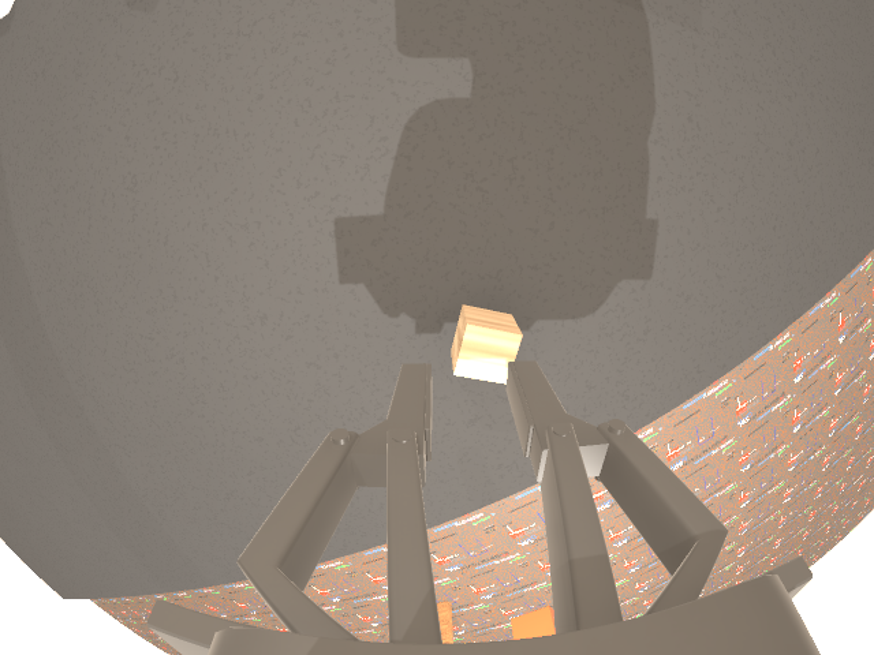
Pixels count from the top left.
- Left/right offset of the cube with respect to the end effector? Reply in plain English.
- 0.6 centimetres right to line up with the cube.
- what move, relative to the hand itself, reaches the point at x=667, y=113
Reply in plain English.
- Estimate: 8.1 centimetres right, 9.7 centimetres up and 3.4 centimetres forward.
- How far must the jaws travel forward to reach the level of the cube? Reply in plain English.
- The cube: 1.0 centimetres.
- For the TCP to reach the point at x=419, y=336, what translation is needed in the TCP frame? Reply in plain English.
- 1.8 centimetres left, 0.1 centimetres up and 3.0 centimetres forward, relative to the hand.
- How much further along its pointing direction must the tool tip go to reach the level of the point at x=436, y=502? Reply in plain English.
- It's 2.8 centimetres.
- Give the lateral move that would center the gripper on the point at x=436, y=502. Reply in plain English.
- Close to 1.1 centimetres left.
